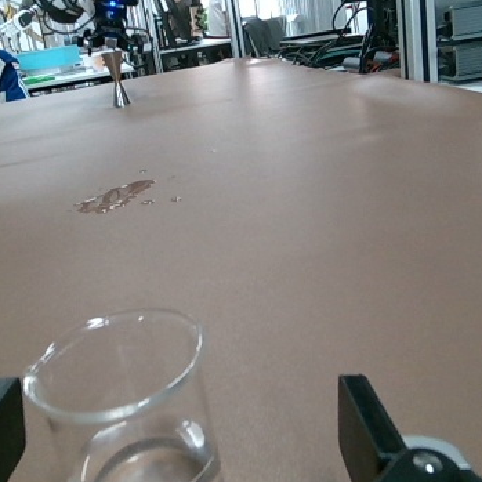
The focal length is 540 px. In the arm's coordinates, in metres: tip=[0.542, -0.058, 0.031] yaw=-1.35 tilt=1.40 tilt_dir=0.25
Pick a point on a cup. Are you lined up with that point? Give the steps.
Cup: pixel (119, 392)
Going straight down, the gripper lands at: (202, 477)
Gap right in the picture: about -0.035 m
Gap up in the picture: about 0.048 m
Picture right, in the arm's axes = (cos(yaw), sin(yaw)) = (cos(-1.35), sin(-1.35)) = (0.219, -0.976)
Picture up, in the arm's axes = (-sin(yaw), cos(yaw)) = (0.976, 0.219)
Move = gap right * picture right + gap up * picture up = -0.035 * (0.219, -0.976) + 0.048 * (0.976, 0.219) = (0.039, 0.045) m
New position = tip + move = (0.542, -0.058) + (0.039, 0.045) = (0.581, -0.013) m
Distance to move = sqrt(0.039^2 + 0.045^2) = 0.060 m
Lined up (within 0.02 m)? 0.060 >= 0.02, so no
